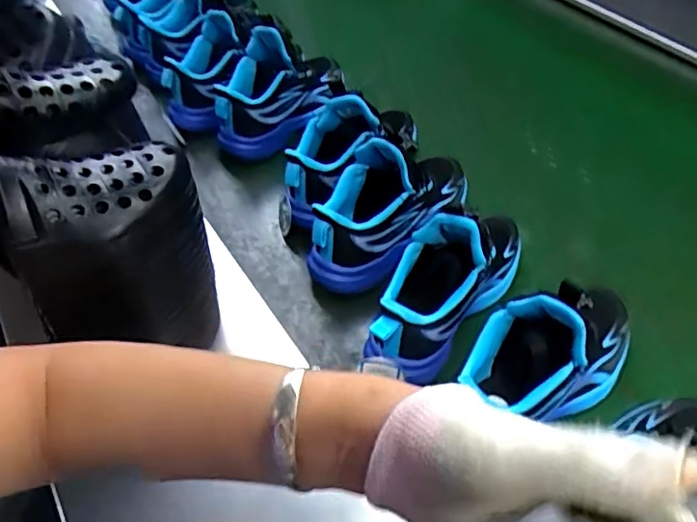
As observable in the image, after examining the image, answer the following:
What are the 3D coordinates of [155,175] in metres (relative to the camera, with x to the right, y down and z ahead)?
(-0.149, -0.066, 0.449)

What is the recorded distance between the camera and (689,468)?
165 millimetres

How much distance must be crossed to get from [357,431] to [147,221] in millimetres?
263

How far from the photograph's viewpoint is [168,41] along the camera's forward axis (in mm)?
873

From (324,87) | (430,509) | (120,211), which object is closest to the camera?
(430,509)

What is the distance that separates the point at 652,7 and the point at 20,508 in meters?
1.27

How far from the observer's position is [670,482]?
0.542 feet

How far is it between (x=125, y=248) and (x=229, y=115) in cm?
37.2

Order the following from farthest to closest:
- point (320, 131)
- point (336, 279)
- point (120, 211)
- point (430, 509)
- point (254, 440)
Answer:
point (320, 131)
point (336, 279)
point (120, 211)
point (254, 440)
point (430, 509)

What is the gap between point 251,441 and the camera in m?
0.27

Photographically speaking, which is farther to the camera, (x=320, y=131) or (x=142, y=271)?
(x=320, y=131)

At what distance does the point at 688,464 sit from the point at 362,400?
0.12 metres

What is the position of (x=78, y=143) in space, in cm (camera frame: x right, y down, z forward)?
(-21.8, -9.5, 47.0)

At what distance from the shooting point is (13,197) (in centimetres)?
40.1

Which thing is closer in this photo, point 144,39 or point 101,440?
point 101,440

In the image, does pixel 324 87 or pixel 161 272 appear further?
pixel 324 87

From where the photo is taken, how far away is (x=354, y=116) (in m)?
0.67

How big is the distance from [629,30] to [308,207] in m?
0.75

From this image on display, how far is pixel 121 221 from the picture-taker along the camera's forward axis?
431 millimetres

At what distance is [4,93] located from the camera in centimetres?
42.5

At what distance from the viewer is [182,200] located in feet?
1.48

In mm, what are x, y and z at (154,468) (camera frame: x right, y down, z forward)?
(-97, 104, 292)

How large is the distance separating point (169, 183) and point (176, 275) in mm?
75
